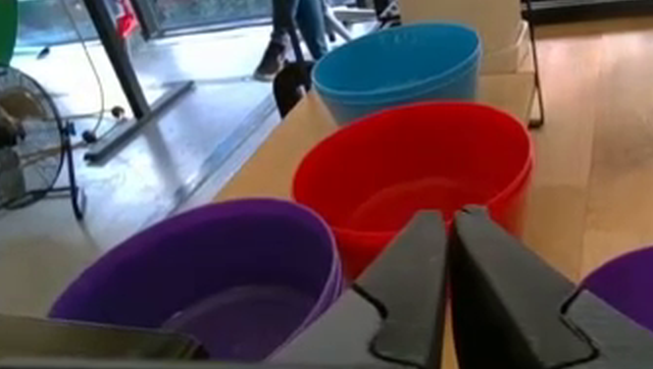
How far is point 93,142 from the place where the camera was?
10.081 feet

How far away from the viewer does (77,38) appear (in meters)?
3.707

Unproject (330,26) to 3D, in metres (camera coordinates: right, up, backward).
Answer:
(0.022, 0.777, -3.080)

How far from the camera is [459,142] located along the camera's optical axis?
361 mm

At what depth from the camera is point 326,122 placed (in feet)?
1.793

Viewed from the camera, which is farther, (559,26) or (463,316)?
(559,26)

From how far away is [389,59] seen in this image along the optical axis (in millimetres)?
469

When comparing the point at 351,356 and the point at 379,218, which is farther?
the point at 379,218

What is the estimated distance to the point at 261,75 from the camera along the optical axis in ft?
10.663

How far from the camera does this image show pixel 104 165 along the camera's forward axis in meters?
2.831

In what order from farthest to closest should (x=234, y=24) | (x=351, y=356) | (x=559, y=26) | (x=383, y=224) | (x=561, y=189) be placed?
(x=234, y=24)
(x=559, y=26)
(x=561, y=189)
(x=383, y=224)
(x=351, y=356)

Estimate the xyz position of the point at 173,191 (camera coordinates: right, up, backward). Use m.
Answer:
(-0.571, -0.021, -2.475)

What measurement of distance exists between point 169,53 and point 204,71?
543 millimetres

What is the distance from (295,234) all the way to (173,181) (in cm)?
231.5

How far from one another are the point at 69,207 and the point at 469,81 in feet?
7.993

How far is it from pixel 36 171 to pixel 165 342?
2789 millimetres

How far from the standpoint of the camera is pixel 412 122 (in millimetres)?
368
